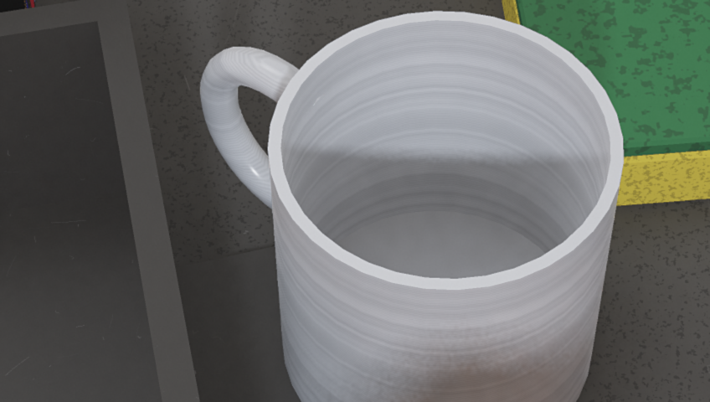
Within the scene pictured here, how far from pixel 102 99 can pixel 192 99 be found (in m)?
0.061

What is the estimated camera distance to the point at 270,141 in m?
0.457

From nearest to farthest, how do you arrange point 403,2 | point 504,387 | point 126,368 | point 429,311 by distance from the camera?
1. point 429,311
2. point 504,387
3. point 126,368
4. point 403,2

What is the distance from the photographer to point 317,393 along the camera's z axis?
0.494 metres

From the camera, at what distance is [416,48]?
1.597 feet

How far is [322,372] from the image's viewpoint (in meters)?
0.483

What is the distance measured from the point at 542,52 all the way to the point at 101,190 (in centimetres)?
14.4

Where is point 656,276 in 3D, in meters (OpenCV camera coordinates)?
(0.084, 0.021, 0.535)

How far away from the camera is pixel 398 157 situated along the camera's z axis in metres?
0.521

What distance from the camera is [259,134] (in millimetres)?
567

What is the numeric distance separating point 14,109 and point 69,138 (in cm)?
2.0

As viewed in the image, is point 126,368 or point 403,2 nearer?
point 126,368

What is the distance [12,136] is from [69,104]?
19 millimetres

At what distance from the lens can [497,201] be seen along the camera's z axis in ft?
1.747

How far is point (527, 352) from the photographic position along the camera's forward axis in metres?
0.461

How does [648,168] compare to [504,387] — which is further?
[648,168]

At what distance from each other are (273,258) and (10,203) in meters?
0.077

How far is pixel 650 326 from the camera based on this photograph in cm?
52.6

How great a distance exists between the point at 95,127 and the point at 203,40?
0.073m

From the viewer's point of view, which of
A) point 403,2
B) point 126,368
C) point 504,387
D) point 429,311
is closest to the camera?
point 429,311

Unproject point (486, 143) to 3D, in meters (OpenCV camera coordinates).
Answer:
(0.035, -0.015, 0.515)

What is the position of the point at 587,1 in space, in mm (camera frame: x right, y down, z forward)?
(67, -58, 558)
